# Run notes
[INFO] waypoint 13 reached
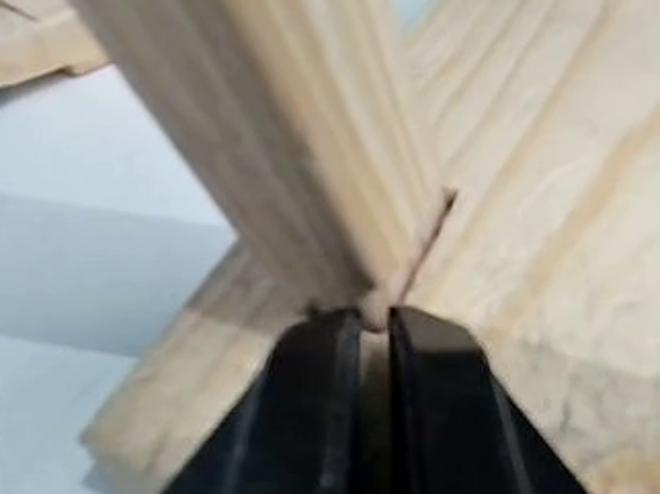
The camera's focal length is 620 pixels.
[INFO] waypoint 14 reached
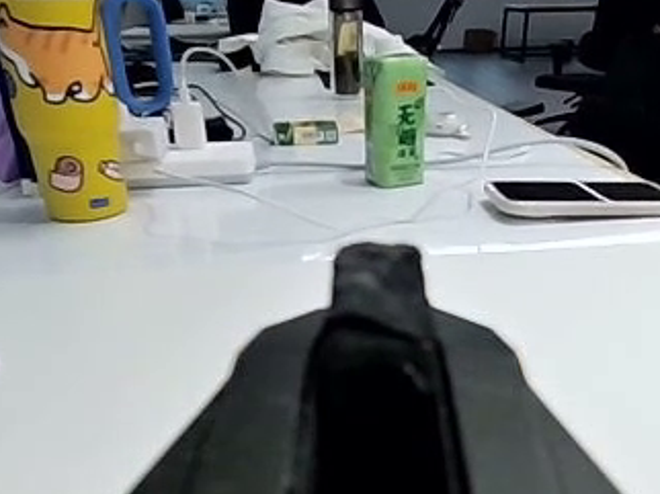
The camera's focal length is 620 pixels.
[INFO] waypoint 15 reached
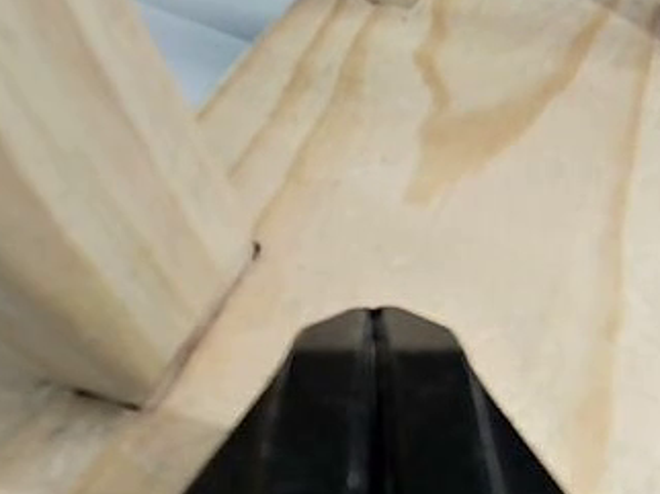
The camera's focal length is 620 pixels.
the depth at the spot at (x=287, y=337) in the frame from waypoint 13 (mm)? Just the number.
82
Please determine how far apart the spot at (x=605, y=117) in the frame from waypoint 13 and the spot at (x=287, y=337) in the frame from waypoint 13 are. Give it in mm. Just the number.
87
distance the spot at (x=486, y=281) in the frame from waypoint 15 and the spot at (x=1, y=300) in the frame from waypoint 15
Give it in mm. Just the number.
76
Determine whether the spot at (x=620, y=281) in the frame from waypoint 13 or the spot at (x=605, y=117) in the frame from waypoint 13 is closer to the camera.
spot at (x=620, y=281) in the frame from waypoint 13
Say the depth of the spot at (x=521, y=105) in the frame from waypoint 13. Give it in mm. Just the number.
133
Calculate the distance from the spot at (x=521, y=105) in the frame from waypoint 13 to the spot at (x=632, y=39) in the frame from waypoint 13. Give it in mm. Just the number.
36
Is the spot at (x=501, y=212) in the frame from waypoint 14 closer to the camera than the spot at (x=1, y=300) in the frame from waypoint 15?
Nope
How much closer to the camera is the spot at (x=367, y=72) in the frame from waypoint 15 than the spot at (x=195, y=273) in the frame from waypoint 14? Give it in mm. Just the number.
237
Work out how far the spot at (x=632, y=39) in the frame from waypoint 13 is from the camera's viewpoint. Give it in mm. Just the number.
146
